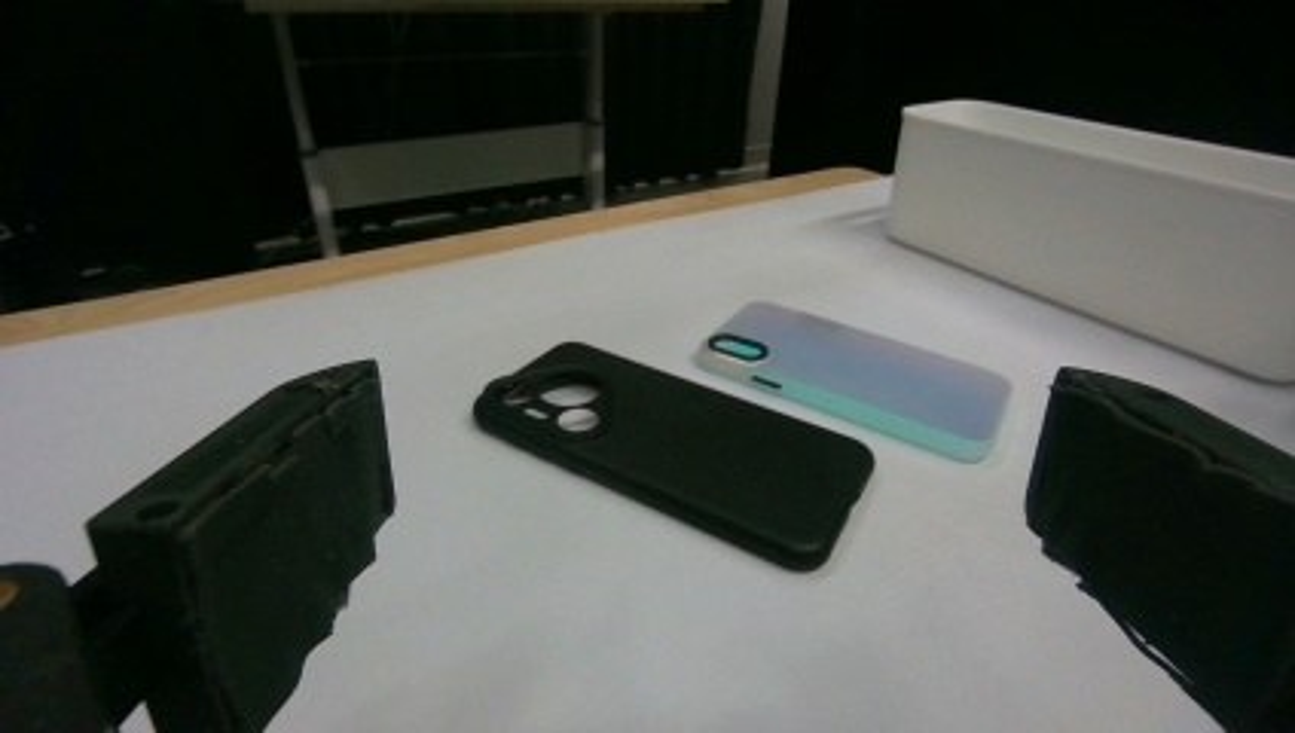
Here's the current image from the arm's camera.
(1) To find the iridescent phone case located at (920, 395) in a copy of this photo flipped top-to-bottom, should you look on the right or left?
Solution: Right
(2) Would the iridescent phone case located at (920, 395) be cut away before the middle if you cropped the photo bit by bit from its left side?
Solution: No
